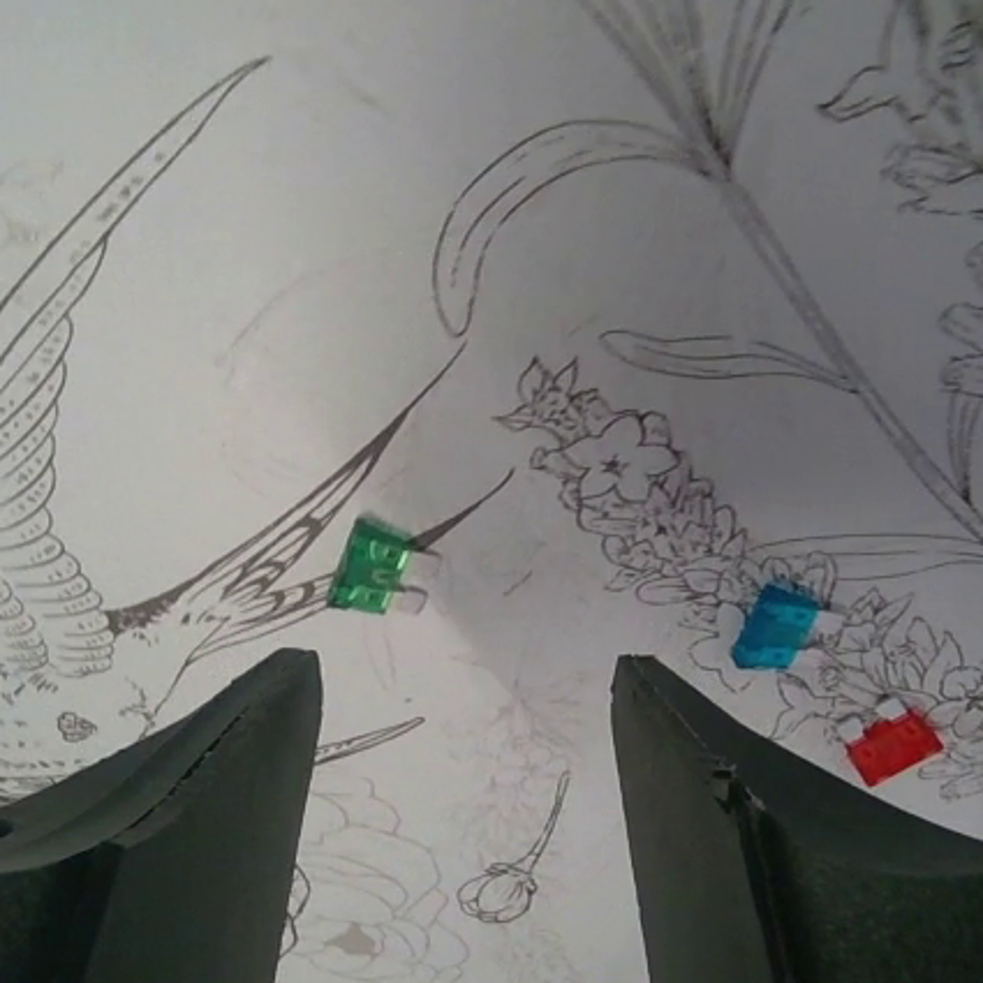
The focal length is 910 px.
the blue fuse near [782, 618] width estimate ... 0.5 inches
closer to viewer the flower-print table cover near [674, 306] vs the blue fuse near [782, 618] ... the flower-print table cover
